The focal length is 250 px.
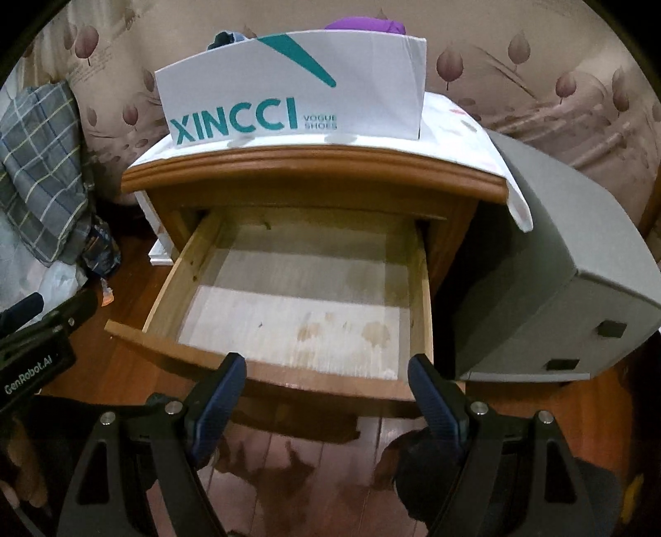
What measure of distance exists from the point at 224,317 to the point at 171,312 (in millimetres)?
85

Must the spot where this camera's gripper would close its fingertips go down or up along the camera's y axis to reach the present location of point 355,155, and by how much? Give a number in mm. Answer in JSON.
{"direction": "up", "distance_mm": 152}

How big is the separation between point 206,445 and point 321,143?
0.236m

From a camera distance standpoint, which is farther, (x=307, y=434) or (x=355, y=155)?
(x=307, y=434)

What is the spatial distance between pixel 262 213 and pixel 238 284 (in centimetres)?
14.0

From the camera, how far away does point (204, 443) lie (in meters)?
0.064

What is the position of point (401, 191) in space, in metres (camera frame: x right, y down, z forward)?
(0.081, -0.100, 0.251)

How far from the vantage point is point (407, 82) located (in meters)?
0.169

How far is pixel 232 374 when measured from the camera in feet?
0.308

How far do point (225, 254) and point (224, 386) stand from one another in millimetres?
390

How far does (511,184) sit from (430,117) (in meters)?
0.170

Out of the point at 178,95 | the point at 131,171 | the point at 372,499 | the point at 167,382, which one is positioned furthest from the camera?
the point at 167,382

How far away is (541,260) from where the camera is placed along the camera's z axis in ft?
0.729

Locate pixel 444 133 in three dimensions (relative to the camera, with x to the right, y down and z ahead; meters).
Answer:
(0.142, -0.182, 0.241)

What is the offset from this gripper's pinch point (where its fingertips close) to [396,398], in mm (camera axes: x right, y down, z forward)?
(52, 49, 44)

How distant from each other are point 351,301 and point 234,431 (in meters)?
0.408

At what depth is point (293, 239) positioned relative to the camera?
44.9cm

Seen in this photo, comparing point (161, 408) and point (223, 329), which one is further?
point (223, 329)

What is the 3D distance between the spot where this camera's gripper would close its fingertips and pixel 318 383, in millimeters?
65

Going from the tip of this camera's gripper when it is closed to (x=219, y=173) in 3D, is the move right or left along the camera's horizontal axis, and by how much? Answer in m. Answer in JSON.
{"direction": "left", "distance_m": 0.110}

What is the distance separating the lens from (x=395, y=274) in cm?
39.5

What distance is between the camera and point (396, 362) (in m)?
0.313

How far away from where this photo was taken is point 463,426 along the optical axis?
63 mm

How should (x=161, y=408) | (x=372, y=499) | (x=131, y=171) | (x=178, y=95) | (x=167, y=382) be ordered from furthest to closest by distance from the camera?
(x=167, y=382) > (x=372, y=499) > (x=131, y=171) > (x=178, y=95) > (x=161, y=408)

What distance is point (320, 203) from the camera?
0.280m

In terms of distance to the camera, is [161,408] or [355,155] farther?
[355,155]

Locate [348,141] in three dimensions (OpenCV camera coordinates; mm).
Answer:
(21, -134, 208)
